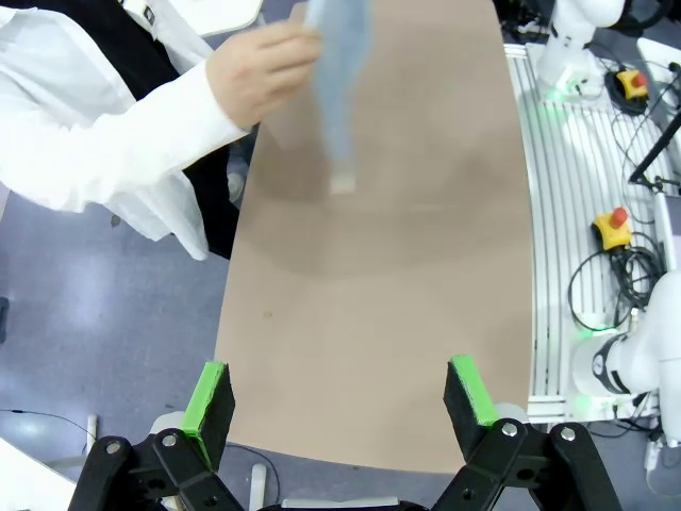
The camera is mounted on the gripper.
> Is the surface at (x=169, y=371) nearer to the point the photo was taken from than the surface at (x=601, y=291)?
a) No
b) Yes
a
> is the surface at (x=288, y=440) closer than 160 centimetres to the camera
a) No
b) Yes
b
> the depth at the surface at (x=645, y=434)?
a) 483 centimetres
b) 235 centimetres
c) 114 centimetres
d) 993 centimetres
c
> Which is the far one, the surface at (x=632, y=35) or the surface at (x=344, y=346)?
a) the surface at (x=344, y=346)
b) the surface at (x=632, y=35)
b
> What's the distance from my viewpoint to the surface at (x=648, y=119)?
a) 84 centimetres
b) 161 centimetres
a
